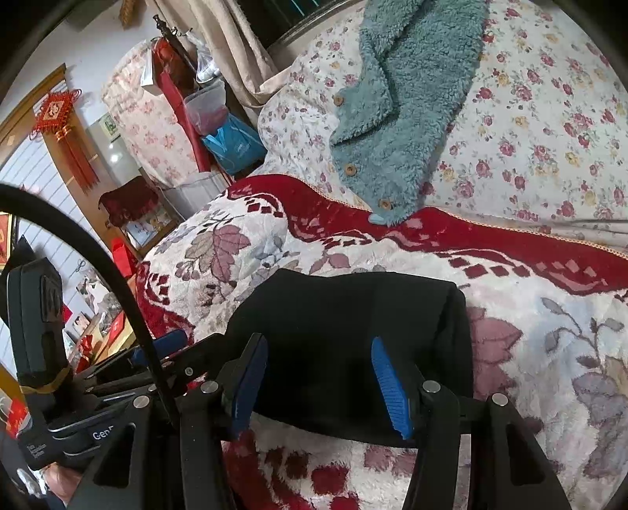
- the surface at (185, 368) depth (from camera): 113 mm.
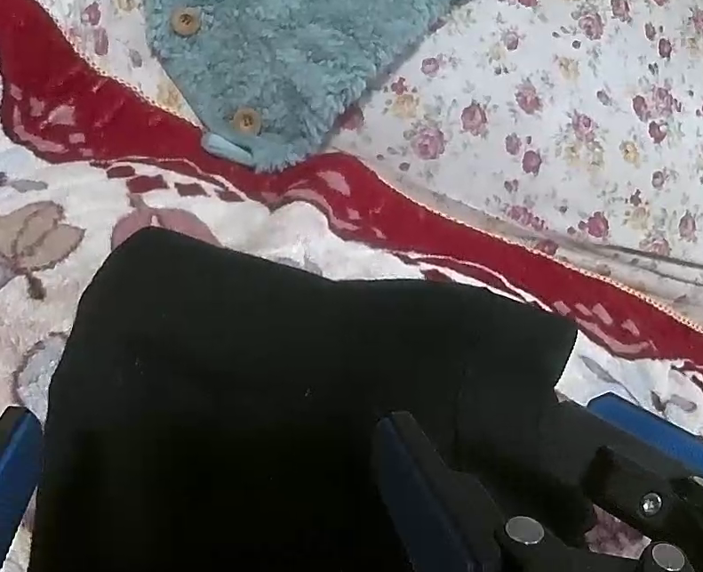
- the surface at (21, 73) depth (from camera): 388 mm.
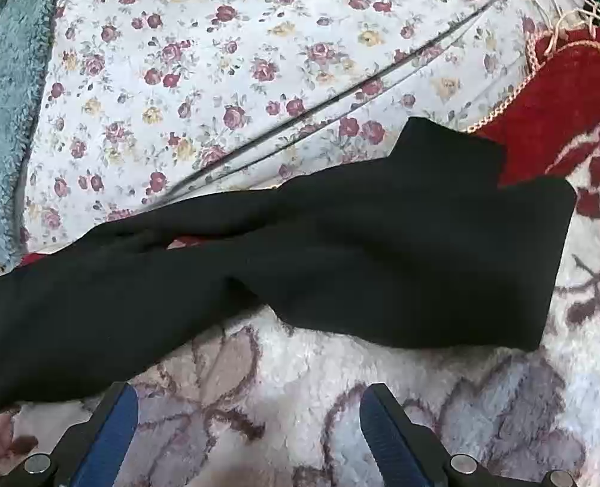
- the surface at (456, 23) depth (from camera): 330 mm.
